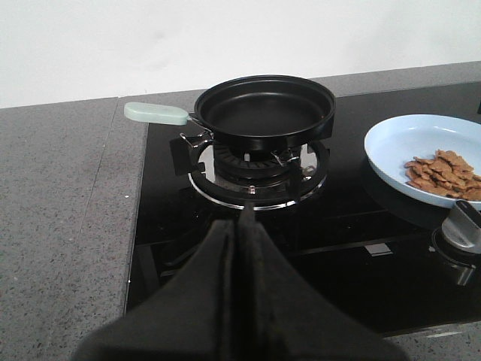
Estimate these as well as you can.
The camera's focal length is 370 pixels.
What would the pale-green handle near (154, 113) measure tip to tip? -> Around 6.5 centimetres
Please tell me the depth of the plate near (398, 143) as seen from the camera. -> Around 49.5 centimetres
